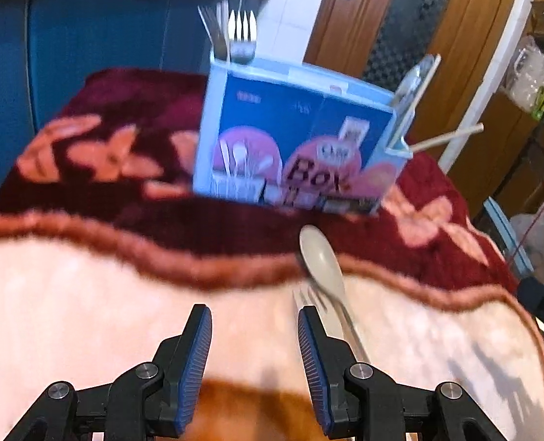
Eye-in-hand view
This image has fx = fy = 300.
camera-to-spot at (445,299) distance = 9.2in
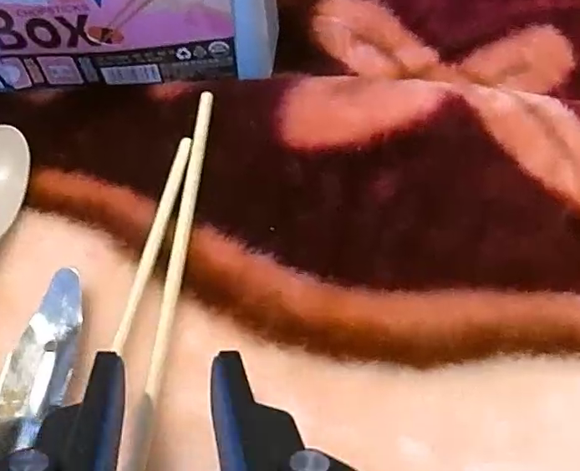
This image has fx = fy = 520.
camera-to-spot at (460,1) distance = 9.6in
